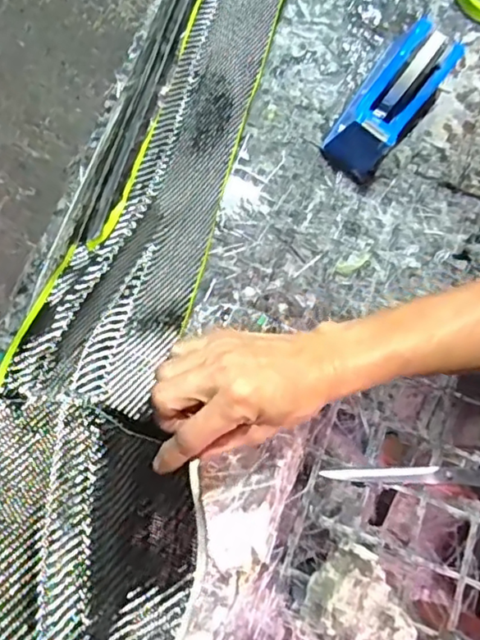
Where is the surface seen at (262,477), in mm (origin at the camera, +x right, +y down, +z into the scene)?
(17, 125, 493)

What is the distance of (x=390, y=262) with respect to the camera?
64.4 cm

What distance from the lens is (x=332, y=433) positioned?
0.621 meters

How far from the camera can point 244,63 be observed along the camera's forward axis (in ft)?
1.898

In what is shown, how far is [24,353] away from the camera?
1.560 feet

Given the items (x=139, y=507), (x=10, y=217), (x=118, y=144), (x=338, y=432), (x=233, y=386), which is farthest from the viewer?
(x=10, y=217)

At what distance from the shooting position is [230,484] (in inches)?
19.18

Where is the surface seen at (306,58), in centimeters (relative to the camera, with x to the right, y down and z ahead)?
(7.9, -31.2, 65.7)

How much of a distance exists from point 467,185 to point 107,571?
1.762 feet

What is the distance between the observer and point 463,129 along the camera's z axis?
0.667 m

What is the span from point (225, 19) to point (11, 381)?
1.473ft

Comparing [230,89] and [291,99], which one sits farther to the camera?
[291,99]

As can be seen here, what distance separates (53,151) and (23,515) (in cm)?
117.1

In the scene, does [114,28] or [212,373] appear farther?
[114,28]

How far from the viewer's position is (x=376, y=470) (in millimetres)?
610

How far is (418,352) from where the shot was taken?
418 mm

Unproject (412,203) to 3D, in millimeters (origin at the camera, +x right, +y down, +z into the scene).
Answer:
(193, -134, 657)

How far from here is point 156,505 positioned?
41.1 cm

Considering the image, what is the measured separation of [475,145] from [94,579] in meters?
0.589

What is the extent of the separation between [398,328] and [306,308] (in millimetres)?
216

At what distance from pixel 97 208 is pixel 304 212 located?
0.788 feet

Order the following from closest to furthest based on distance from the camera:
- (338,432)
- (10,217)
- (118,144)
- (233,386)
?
(233,386) → (118,144) → (338,432) → (10,217)

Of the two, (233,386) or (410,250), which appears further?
(410,250)
